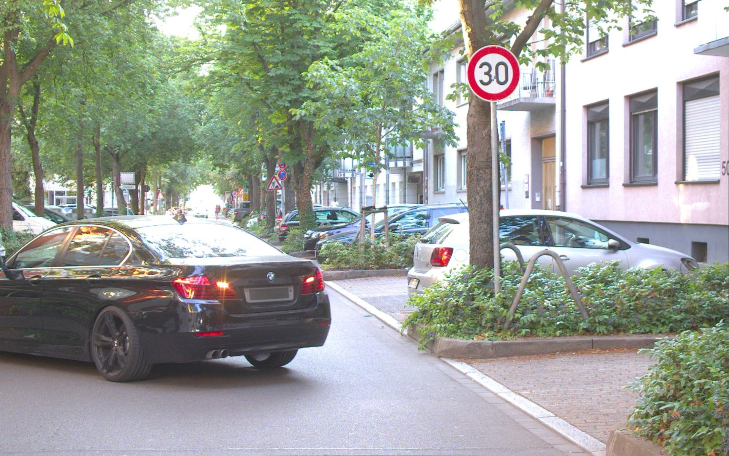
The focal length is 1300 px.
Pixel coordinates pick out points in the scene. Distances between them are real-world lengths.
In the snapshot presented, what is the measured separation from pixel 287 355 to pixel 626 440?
4.97 meters

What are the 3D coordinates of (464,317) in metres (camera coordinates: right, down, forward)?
(1.13, 1.03, 14.25)

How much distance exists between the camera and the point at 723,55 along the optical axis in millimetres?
22026

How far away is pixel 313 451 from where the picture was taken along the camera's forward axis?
26.6 ft

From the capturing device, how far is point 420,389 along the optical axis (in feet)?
36.6

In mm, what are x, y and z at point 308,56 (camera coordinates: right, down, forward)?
(-1581, -4833, 38000)

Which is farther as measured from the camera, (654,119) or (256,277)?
(654,119)

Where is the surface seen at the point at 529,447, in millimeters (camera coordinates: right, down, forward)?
(1091, 1455, 8503)

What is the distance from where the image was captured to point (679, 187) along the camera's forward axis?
25519 mm

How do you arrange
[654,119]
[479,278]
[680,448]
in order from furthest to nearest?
[654,119]
[479,278]
[680,448]

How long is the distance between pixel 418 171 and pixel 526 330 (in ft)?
151

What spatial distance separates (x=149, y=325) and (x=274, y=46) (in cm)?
3000

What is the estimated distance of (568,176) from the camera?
33.4 metres

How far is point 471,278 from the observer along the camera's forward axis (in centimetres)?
1435

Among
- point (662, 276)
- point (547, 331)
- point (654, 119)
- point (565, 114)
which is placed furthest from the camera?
point (565, 114)

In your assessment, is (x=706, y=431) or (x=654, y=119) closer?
(x=706, y=431)

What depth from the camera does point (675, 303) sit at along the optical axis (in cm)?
1407

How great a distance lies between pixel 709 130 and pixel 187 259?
15.5 metres

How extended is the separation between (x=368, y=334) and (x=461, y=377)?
153 inches

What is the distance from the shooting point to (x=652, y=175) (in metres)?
28.3

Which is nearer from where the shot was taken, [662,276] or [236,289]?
[236,289]

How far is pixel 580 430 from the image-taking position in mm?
8994

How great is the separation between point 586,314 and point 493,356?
163cm
